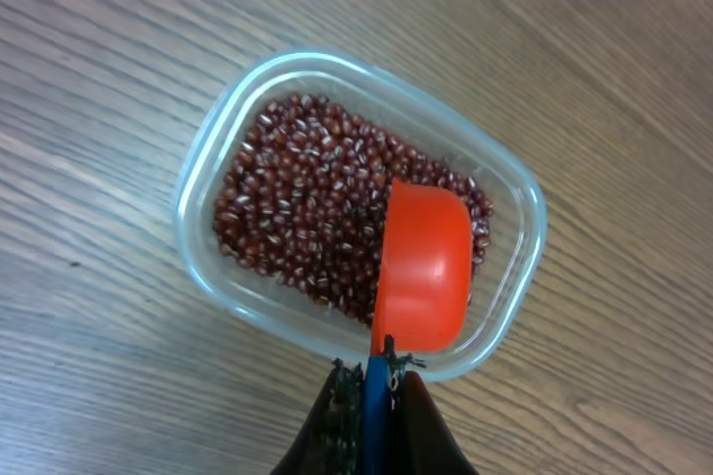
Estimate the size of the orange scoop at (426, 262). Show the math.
Real span ≈ 5.4 cm
Edges: (415, 350), (436, 188)
Span in the image = √((436 - 415)² + (350 - 188)²) = 163 px
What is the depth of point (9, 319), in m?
0.21
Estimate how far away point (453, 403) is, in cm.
28.4
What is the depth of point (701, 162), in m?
0.33
